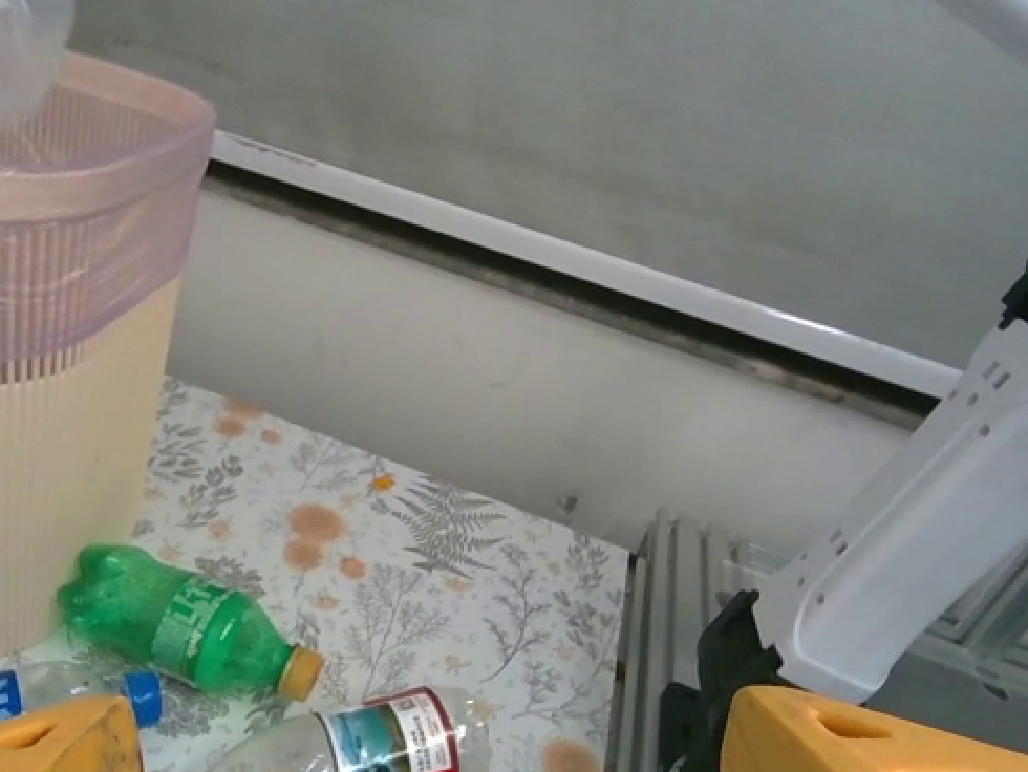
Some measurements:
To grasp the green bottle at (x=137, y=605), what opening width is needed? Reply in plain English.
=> Maybe 5.4 centimetres.
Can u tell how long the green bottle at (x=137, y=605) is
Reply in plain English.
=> Maybe 15.6 centimetres.
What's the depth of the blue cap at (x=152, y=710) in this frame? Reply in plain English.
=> Looks like 44.7 centimetres.
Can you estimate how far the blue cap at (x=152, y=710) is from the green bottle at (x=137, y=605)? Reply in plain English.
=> Somewhere around 6.4 centimetres.
